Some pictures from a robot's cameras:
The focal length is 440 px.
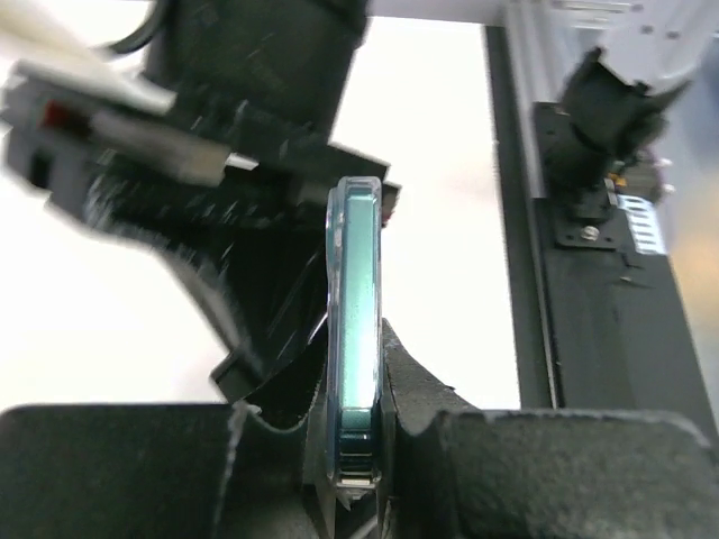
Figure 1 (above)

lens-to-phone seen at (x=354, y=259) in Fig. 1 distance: 107mm
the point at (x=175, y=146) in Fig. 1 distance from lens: 93mm
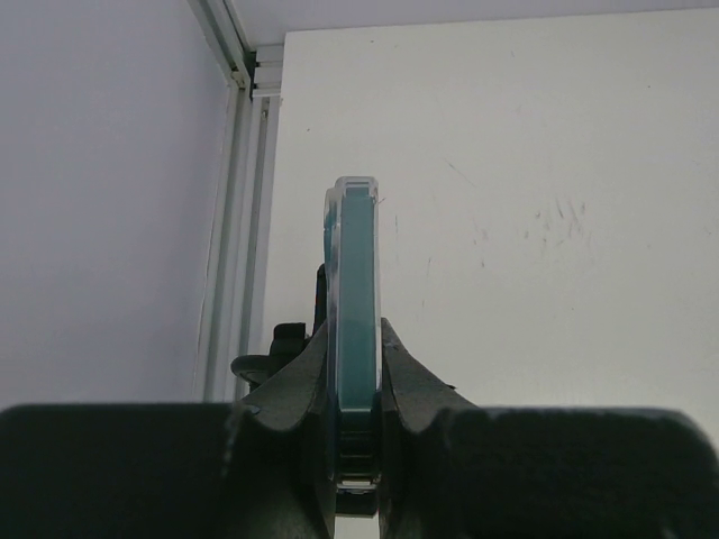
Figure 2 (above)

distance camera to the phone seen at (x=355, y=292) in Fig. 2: 104mm
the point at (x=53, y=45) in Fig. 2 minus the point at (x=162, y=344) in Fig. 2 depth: -110mm
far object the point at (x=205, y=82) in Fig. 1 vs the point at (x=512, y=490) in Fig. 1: the point at (x=205, y=82) in Fig. 1
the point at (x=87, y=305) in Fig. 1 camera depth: 400mm
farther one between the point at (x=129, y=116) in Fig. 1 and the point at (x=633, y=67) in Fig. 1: the point at (x=633, y=67) in Fig. 1
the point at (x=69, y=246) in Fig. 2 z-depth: 272mm
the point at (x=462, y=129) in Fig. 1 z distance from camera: 514mm
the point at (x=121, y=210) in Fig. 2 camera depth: 323mm
